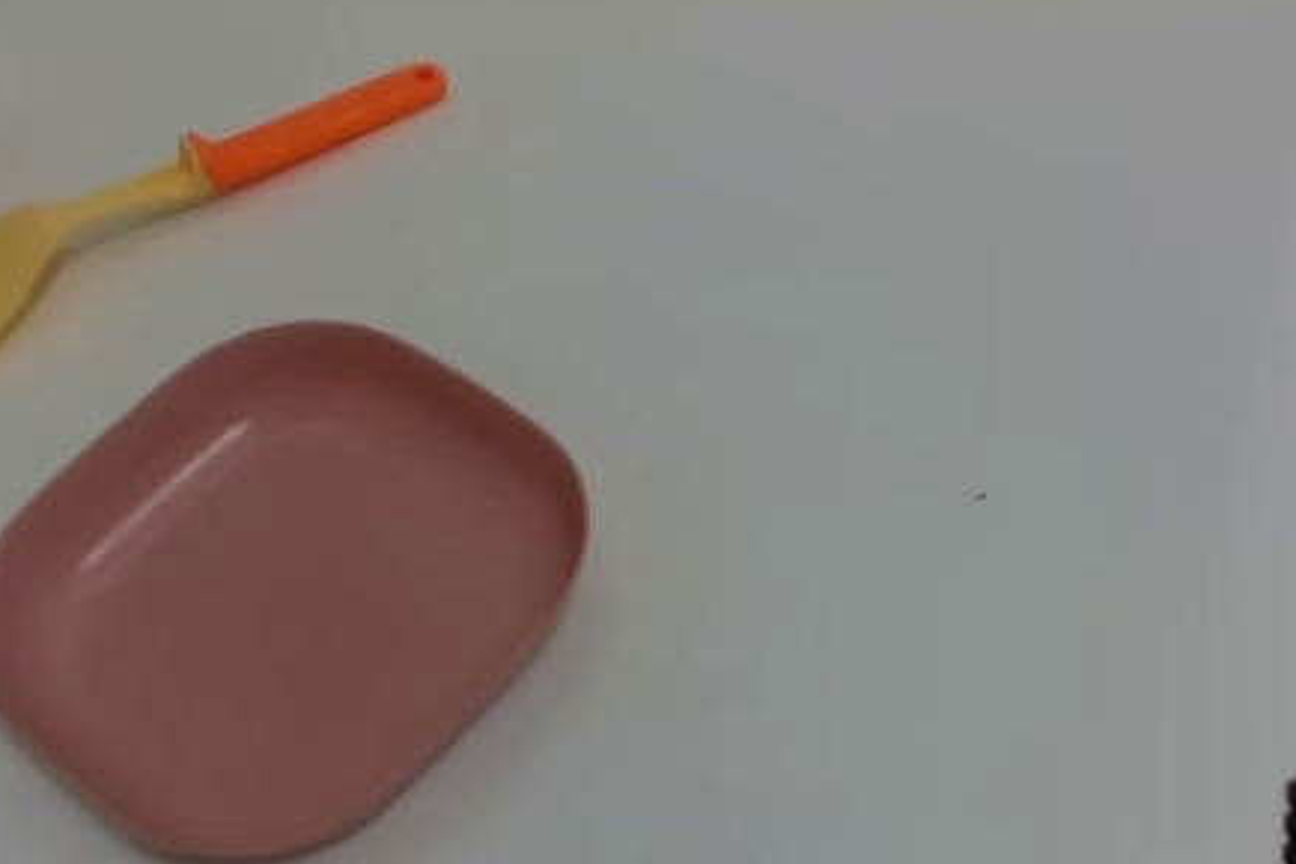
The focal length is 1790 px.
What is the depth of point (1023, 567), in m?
0.445
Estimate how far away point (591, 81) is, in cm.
58.3
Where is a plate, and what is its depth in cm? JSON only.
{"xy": [275, 582], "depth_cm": 46.9}
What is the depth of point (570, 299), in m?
0.525
